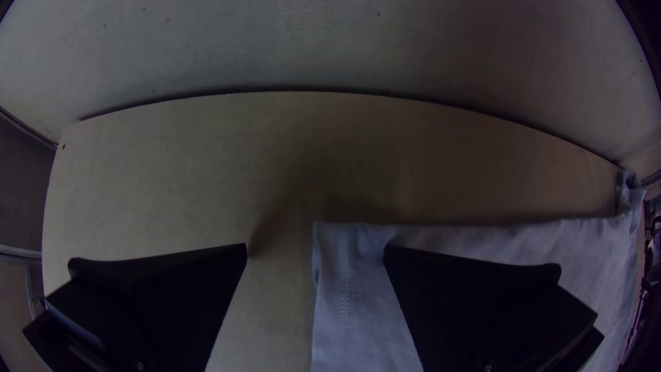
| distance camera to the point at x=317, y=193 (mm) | 136 |
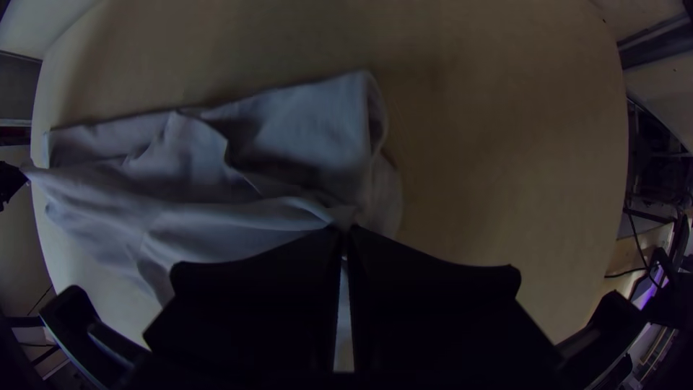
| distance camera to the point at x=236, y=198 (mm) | 145 |
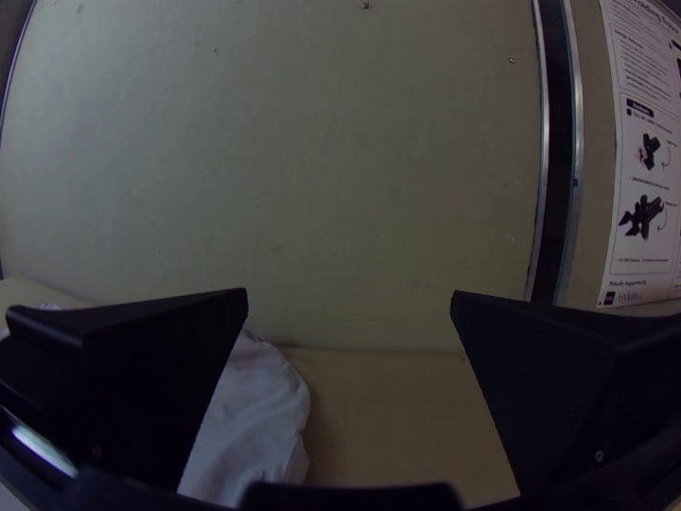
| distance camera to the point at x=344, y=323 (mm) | 600 |
